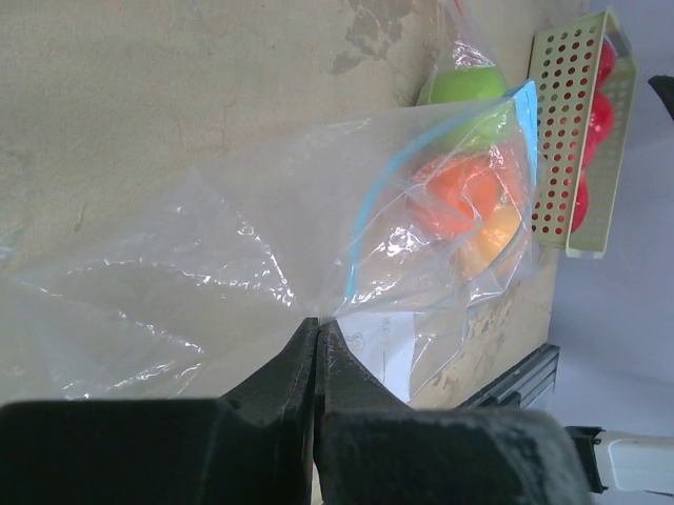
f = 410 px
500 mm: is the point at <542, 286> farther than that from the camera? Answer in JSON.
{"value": true}

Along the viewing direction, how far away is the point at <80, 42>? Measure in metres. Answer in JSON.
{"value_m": 0.186}

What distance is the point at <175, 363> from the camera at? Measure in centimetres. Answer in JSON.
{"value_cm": 24.2}

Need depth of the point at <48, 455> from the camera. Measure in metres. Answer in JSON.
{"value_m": 0.031}

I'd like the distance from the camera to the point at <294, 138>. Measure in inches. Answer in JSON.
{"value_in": 11.0}

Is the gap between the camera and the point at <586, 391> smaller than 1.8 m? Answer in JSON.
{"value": true}

